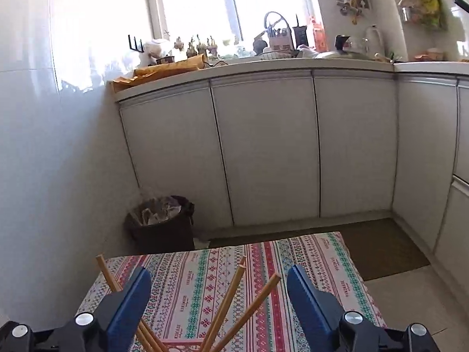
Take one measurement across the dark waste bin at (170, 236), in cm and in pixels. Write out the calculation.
Real size: about 27.5 cm
Opposite edges: (124, 227), (192, 222)
Size in pixels = sqrt((192 - 124)^2 + (227 - 222)^2) = 68 px
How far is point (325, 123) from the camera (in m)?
0.87
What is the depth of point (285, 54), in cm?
111.1
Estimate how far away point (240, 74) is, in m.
0.82
